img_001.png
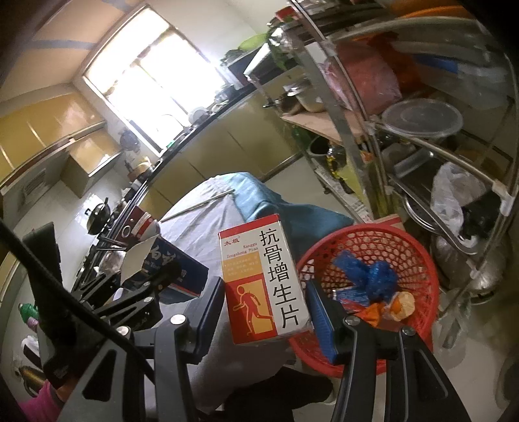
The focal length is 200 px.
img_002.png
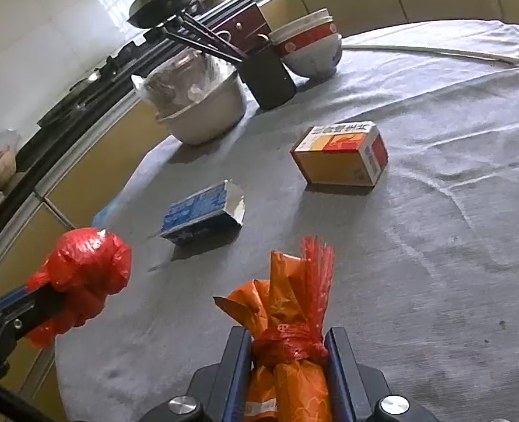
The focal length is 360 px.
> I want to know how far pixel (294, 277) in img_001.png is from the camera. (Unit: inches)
4.5 inches.
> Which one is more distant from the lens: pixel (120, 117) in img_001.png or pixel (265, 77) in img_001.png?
Pixel (120, 117) in img_001.png.
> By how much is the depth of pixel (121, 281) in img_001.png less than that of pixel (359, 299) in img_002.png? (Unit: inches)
3.2 inches.
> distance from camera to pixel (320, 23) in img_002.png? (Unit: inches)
20.9 inches.
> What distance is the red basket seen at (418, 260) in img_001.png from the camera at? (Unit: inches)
8.9 inches.
